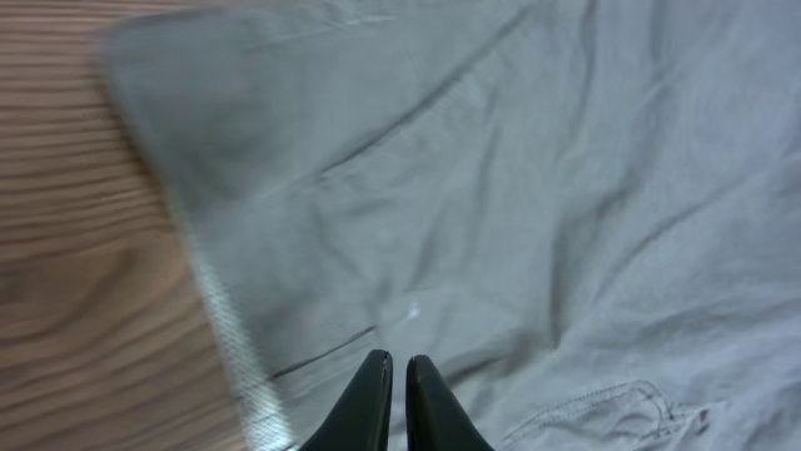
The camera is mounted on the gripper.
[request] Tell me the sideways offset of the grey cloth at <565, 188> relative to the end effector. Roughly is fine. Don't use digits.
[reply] four inches to the right
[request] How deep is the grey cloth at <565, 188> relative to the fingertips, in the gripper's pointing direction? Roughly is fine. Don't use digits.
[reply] six inches
